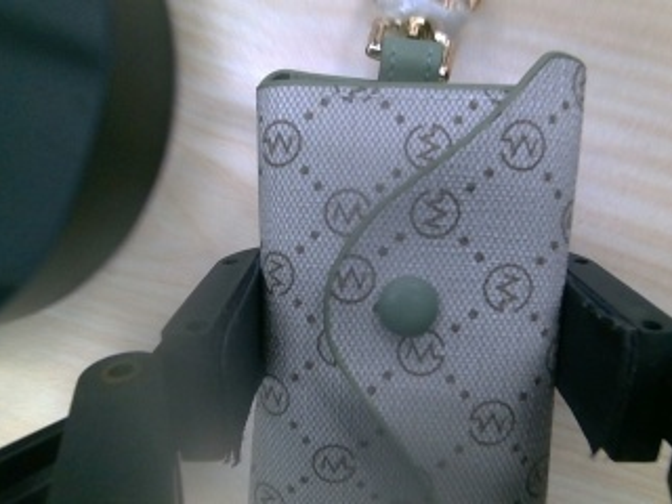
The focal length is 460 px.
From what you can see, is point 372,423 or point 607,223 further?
point 607,223

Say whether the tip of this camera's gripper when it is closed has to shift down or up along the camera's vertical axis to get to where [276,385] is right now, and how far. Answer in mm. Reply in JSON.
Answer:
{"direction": "down", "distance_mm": 18}

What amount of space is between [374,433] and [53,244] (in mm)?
79

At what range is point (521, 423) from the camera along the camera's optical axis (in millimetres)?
80

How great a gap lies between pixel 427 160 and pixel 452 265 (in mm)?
18

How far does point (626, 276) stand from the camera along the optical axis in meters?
0.12

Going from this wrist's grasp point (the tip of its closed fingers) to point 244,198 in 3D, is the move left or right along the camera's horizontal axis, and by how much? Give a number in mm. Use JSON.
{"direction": "left", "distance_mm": 39}

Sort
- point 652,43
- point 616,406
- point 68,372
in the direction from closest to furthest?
point 616,406
point 652,43
point 68,372

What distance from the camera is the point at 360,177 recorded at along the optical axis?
77 mm

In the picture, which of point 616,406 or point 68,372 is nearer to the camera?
point 616,406

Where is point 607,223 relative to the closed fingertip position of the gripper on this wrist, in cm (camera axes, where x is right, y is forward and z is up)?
(5.7, 0.4, 1.4)

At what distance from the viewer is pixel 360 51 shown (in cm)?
11.9

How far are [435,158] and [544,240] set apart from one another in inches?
0.92

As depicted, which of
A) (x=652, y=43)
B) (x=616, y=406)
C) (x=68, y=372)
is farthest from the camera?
(x=68, y=372)

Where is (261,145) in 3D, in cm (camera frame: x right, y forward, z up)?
(-1.3, 8.2, 1.9)

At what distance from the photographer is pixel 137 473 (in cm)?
4.9

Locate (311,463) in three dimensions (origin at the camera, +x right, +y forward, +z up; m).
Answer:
(-0.004, 0.085, -0.039)

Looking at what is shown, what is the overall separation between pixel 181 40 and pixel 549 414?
0.411ft

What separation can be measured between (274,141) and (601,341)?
63mm

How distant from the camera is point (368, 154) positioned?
77 millimetres

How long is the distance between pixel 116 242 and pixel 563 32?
13.1 cm

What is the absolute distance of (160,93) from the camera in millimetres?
118

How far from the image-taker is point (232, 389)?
73 millimetres

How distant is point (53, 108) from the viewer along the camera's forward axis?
0.13 m

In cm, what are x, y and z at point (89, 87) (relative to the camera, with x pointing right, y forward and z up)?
(-6.6, 12.5, 4.4)

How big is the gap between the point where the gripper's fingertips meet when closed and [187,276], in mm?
59

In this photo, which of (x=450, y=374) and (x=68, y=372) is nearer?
(x=450, y=374)
